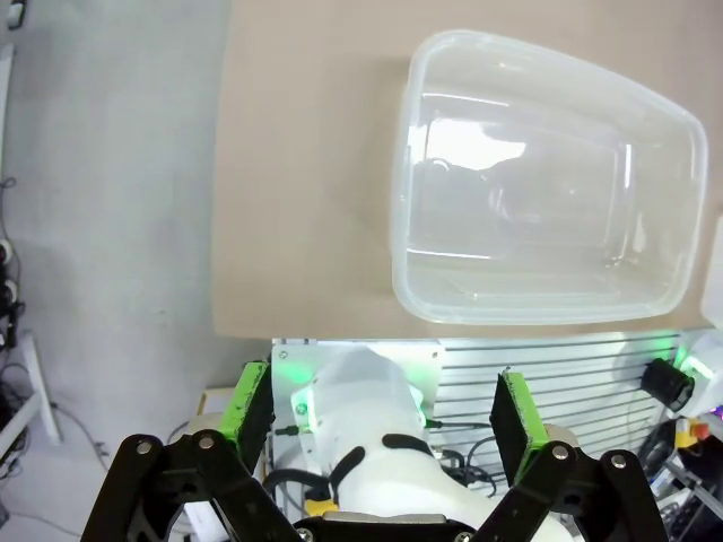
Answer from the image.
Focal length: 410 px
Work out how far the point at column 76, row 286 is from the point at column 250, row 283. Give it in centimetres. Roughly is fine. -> 120
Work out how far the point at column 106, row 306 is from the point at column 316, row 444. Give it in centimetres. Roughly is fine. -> 112
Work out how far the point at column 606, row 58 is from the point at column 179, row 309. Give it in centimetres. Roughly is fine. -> 132
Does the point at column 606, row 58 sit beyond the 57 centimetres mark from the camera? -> nope
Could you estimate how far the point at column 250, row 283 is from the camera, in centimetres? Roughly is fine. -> 37
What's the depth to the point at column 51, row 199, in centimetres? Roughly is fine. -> 108
